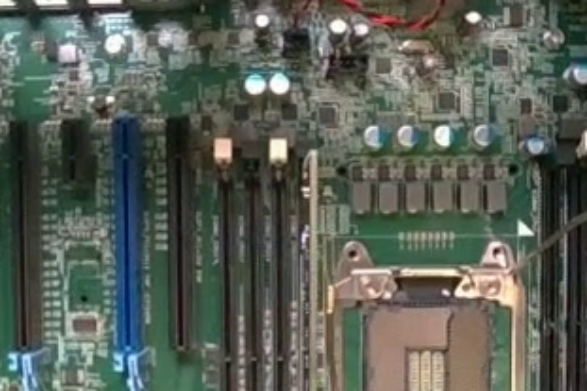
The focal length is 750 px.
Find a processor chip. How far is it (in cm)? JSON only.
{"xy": [425, 350], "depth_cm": 29.1}
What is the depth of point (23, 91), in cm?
29.4
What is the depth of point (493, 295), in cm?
28.5
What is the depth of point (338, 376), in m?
0.292
